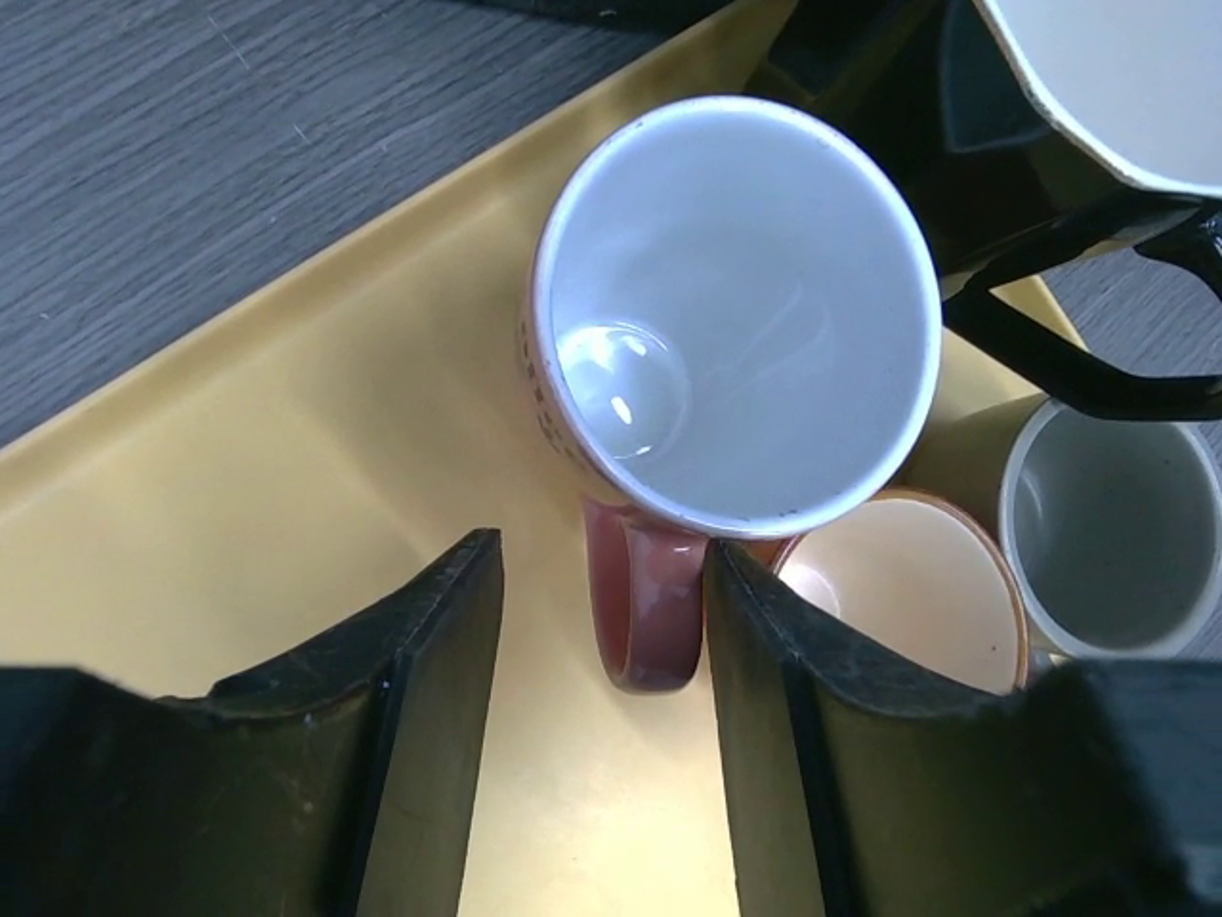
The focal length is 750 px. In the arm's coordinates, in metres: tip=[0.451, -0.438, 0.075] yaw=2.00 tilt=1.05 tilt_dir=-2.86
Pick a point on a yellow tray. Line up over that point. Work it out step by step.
Yellow tray: pixel (273, 472)
Spot straight below the gripper: (599, 546)
Offset right in the picture ~ -0.069 m
Offset up in the picture ~ 0.017 m
Picture right, in the arm's axes = (cos(yaw), sin(yaw)) = (cos(2.00), sin(2.00)) = (-0.416, 0.909)
Picture up, in the arm's axes = (-sin(yaw), cos(yaw)) = (-0.909, -0.416)
Move = offset right * picture right + offset up * picture up = -0.069 * (-0.416, 0.909) + 0.017 * (-0.909, -0.416) = (0.013, -0.070) m
New position = tip + move = (0.451, -0.438) + (0.013, -0.070) = (0.464, -0.508) m
Distance to move = sqrt(0.013**2 + (-0.070)**2) = 0.071 m
Lined up before the move (within 0.02 m)? 0.071 >= 0.02, so no
